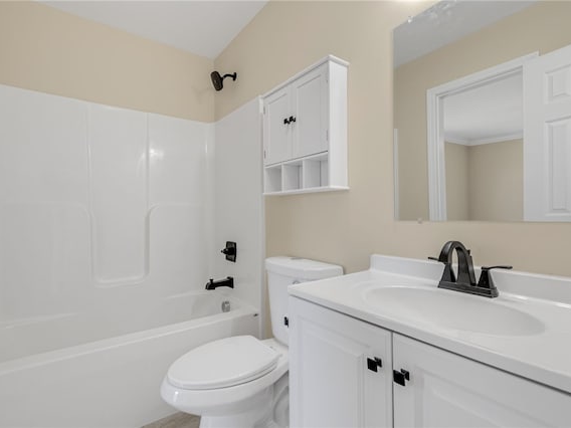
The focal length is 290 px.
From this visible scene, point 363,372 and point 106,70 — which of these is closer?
point 363,372

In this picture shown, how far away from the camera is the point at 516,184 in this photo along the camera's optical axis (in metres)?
0.92

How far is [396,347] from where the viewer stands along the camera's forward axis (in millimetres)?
700

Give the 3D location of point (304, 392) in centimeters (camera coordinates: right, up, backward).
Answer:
(6, -58, -95)

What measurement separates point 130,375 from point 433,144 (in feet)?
5.79

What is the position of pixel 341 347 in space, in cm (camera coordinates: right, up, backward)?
(16, -38, -83)

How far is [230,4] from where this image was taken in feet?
6.33

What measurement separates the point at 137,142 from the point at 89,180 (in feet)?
1.48

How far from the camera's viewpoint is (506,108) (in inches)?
36.8

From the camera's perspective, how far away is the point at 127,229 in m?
2.15

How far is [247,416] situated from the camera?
1.29 meters

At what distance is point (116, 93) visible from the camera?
2.14 m

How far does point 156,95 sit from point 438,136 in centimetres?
215

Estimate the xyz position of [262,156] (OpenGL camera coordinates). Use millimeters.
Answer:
(-149, 371, -1836)

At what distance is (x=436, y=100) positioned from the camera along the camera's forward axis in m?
1.11

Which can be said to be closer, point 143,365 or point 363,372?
point 363,372

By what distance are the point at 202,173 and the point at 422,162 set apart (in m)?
1.87

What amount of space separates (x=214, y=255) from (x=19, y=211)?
1366 mm

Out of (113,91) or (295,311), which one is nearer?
(295,311)

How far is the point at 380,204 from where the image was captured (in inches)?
49.9

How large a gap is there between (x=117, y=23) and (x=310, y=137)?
6.11 feet

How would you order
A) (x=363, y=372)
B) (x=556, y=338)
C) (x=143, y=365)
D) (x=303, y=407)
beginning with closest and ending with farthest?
(x=556, y=338) < (x=363, y=372) < (x=303, y=407) < (x=143, y=365)

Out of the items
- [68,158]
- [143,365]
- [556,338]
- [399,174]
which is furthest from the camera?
[68,158]
